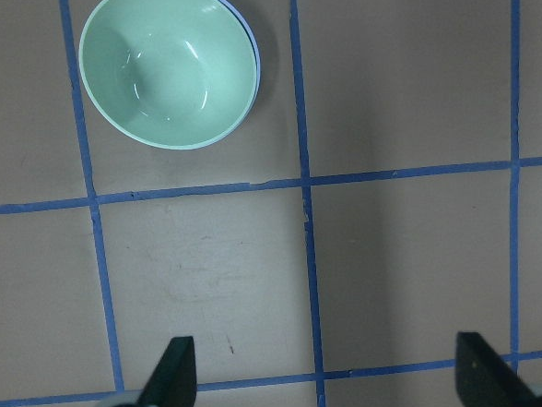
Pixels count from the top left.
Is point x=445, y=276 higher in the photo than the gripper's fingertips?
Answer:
Yes.
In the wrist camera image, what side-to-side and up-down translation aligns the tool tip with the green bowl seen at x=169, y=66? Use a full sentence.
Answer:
In the wrist camera view, aligning the jaws with the green bowl seen at x=169, y=66 takes a move of 14.2 cm to the left and 15.4 cm up.
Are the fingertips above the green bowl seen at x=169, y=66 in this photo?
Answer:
No.
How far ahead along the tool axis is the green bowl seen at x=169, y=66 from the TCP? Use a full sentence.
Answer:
Along the tool axis, the green bowl seen at x=169, y=66 sits beyond the tool tip by 31.0 cm.
